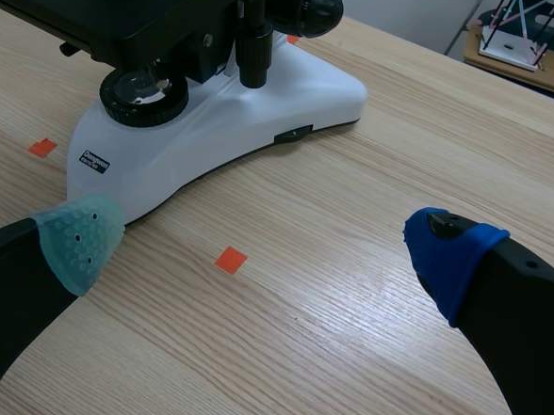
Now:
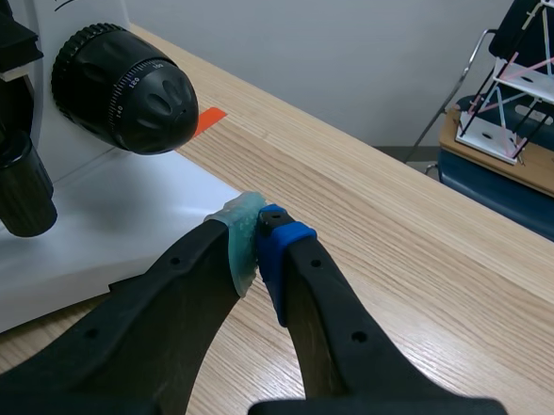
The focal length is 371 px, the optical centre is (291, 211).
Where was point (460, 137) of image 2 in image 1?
[483, 50]
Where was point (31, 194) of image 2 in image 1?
[266, 57]
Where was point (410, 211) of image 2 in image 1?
[458, 89]
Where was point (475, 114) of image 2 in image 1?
[496, 27]
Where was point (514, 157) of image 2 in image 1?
[535, 64]
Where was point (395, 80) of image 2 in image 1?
[416, 2]
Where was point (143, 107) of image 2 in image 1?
[320, 2]
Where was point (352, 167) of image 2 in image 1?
[410, 62]
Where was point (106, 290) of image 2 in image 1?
[272, 140]
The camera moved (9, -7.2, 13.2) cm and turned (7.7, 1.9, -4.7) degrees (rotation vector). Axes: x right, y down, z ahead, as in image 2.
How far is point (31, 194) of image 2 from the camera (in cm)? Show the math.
In image 1: (266, 57)
Lens distortion: small
Without the rotation = (266, 57) rotated by (-7.7, -1.9, 4.7) degrees = (265, 110)
Disparity in x = 265 - 31 = 234 px
Pixels from centre = 265 - 291 = -26 px
Depth = (focal length * move right - pixels from centre * move ahead) / disparity = (371 * 9 - (-26) * 13.2) / 234 = (3339 - (-343.2)) / 234 = 3682.2 / 234 = 15.7 cm
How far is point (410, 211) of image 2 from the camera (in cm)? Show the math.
In image 1: (458, 89)
Lens distortion: small
Without the rotation = (458, 89) rotated by (-7.7, -1.9, 4.7) degrees = (445, 156)
Disparity in y = 156 - 211 = -55 px
Pixels from centre = 156 - 211 = -55 px
Depth = (focal length * move down - pixels from centre * move ahead) / disparity = (371 * (-7.2) - (-55) * 13.2) / (-55) = (-2671.2 - (-726)) / (-55) = -1945.2 / (-55) = 35.4 cm
